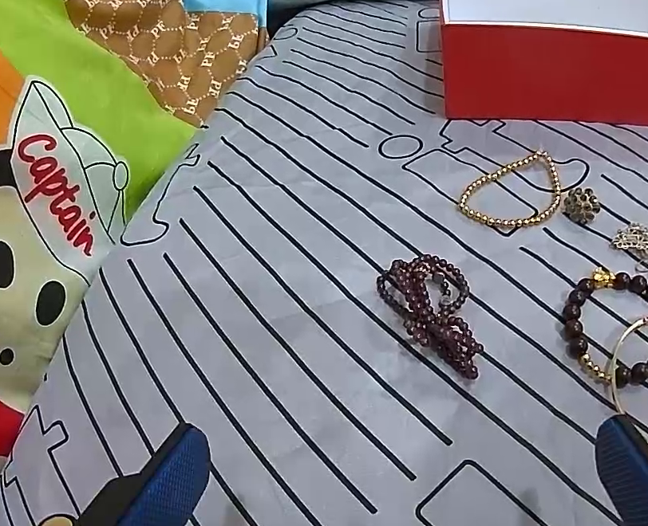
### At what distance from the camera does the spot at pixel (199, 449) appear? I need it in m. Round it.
Around 0.12 meters

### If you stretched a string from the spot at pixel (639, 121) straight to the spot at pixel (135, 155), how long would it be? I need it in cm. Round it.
Around 34 centimeters

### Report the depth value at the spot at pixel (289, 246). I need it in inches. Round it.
Around 10 inches

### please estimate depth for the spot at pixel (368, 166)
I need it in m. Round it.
Around 0.27 meters

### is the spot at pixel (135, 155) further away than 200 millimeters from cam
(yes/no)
Yes

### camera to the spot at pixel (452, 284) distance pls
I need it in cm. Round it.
Around 21 centimeters

